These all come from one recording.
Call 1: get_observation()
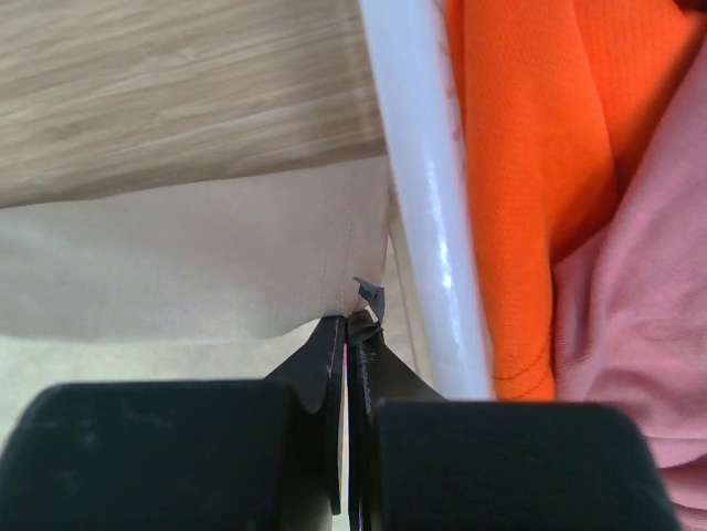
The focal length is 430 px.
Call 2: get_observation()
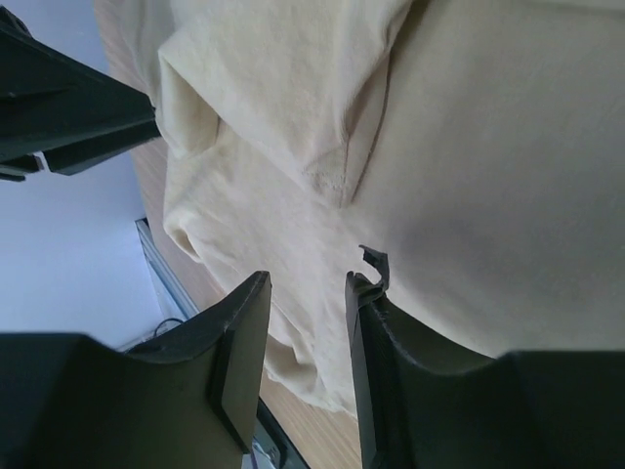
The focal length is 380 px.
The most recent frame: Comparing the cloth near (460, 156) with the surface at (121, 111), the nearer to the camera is the cloth near (460, 156).
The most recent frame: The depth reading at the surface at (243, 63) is 0.129 meters.
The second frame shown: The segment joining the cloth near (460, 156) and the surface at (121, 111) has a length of 0.164 meters.
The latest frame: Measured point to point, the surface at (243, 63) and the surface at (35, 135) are 0.117 meters apart.
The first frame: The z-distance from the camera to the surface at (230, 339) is 0.228 meters.
